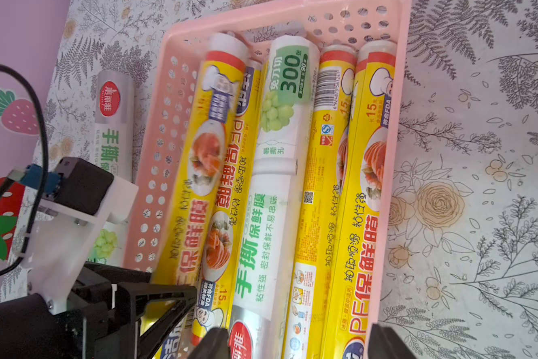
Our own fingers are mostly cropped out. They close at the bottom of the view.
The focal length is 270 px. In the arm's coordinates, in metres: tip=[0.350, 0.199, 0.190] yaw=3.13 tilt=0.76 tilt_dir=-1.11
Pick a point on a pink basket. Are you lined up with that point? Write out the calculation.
Pink basket: pixel (354, 13)
Where the gripper would land if lowered vertically: (366, 292)
Error right in the picture ≈ 0.005 m (measured in the arm's xy plane; from this camera angle, the point appears left of the landing spot)
Error up in the picture ≈ 0.212 m
Picture right, in the arm's axes = (cos(yaw), sin(yaw)) = (cos(3.13), sin(3.13)) = (-1.000, 0.012)
Picture up, in the arm's axes = (-sin(yaw), cos(yaw)) = (-0.012, -1.000)
Move = error right * picture right + error up * picture up = 0.005 * (-1.000, 0.012) + 0.212 * (-0.012, -1.000) = (-0.008, -0.212) m
Target = tip + move = (0.350, 0.199) + (-0.008, -0.212) = (0.342, -0.013) m
Distance to move = sqrt((-0.008)^2 + (-0.212)^2) = 0.212 m
Lined up (within 0.02 m)? 0.212 >= 0.02, so no
